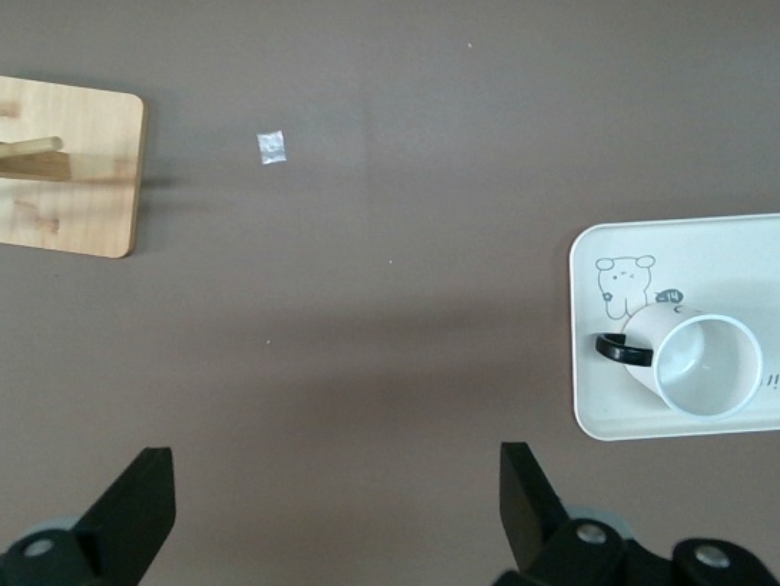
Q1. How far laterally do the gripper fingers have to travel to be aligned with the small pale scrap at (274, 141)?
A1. Around 9.0 cm to the left.

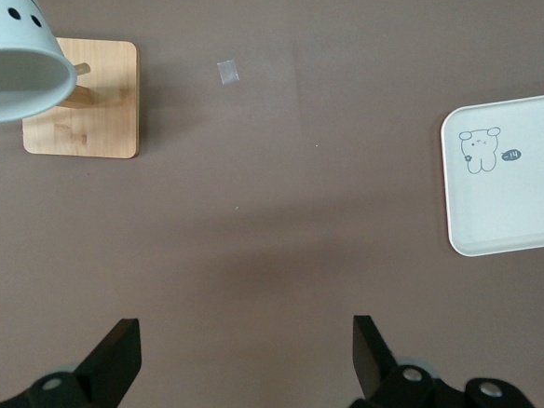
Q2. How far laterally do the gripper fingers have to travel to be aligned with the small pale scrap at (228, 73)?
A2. Around 5.1 cm to the left.

